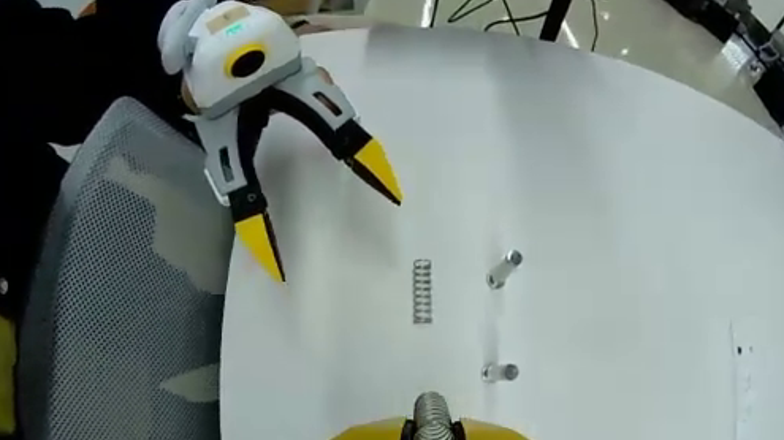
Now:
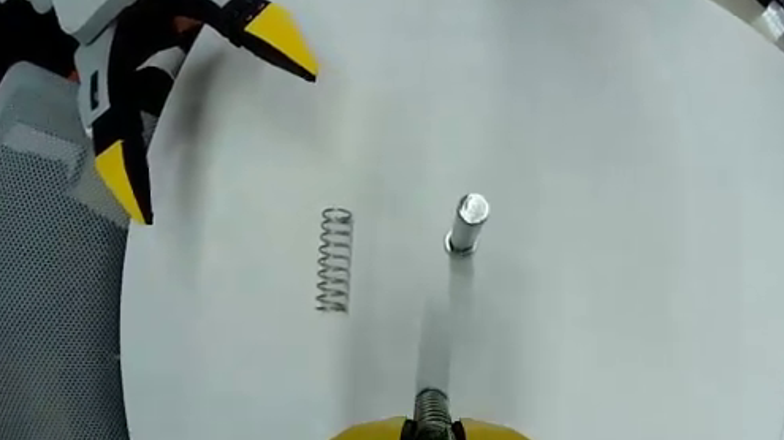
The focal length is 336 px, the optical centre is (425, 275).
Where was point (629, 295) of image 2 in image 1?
[597, 306]
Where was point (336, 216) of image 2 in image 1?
[422, 264]
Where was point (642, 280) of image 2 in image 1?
[605, 297]
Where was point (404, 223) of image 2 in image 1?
[462, 270]
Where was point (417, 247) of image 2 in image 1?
[470, 284]
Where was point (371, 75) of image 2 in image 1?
[428, 170]
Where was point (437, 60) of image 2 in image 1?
[470, 161]
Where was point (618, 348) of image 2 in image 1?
[594, 339]
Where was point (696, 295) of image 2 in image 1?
[643, 304]
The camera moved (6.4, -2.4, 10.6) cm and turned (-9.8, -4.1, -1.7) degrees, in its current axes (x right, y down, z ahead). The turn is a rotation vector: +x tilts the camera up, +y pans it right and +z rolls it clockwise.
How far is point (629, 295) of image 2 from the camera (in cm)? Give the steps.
Match in image 1: (597, 306)
Lens distortion: too large to triangulate
Depth ≈ 16.7 cm
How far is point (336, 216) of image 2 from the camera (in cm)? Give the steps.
Match in image 1: (422, 264)
Lens distortion: small
Corrected for the turn = (422, 264) rotated by (9.8, 4.1, 1.7) degrees = (448, 206)
Shift in x = 448 - 336 = 112 px
Pixels from centre = 448 - 425 = 23 px
Depth = (focal length × move right - pixels from centre × move ahead) / shift = (336 × 6.4 - 23 × 10.6) / 112 = (2150.4 - 243.8) / 112 = 1906.6 / 112 = 17.0 cm
